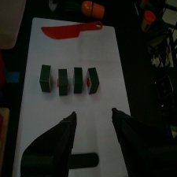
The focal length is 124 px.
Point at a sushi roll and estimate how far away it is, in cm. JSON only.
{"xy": [63, 82], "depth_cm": 26.9}
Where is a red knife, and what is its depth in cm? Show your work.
Pixel: (73, 30)
Edges: (45, 34), (101, 28)
Size in pixels = √((101 - 45)² + (34 - 28)²) = 56 px
Actual size ≈ 17.4 cm
Depth = focal length × actual size / size in pixels = 124 × 17.4 / 56 = 38.5 cm
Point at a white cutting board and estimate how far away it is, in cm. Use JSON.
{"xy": [114, 93], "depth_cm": 32.8}
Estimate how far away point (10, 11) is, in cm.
34.8
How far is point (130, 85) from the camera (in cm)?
34.6
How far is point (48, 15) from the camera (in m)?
0.370
